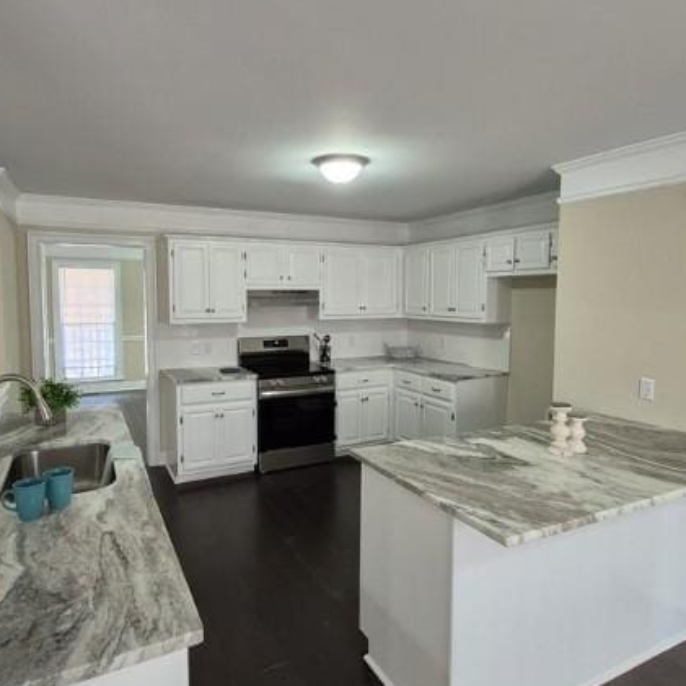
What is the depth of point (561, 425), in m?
2.330
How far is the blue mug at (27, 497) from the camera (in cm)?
160.6
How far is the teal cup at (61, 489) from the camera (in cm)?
168.9
